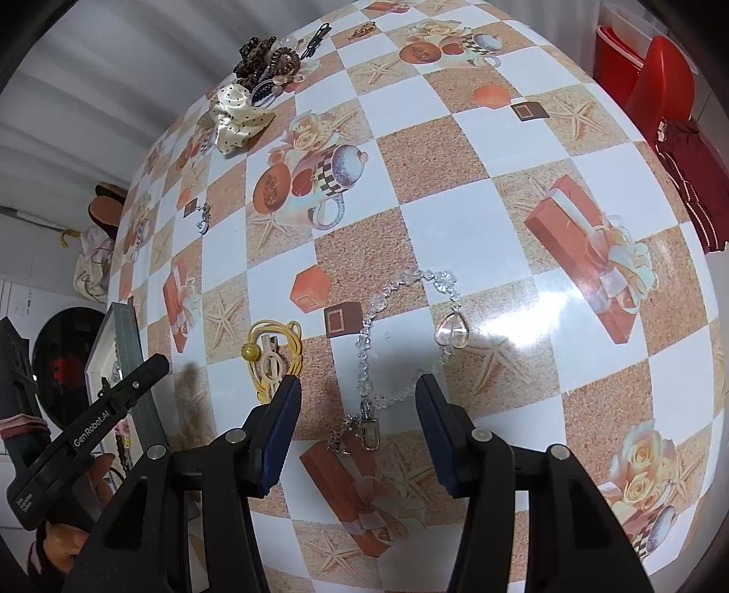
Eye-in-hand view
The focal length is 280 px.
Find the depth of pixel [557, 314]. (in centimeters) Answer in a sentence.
Seen from the camera, pixel [557, 314] lies at a depth of 12.3 cm.
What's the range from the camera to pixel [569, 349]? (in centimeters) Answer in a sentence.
The camera sees pixel [569, 349] at a depth of 11.8 cm.
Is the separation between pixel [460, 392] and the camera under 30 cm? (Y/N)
Y
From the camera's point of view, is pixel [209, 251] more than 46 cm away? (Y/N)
N
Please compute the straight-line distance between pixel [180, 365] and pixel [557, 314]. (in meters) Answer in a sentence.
Between pixel [180, 365] and pixel [557, 314], the distance is 0.312 m.
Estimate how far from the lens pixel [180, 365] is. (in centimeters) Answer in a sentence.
Along the camera's viewing axis, pixel [180, 365] is 23.8 cm out.
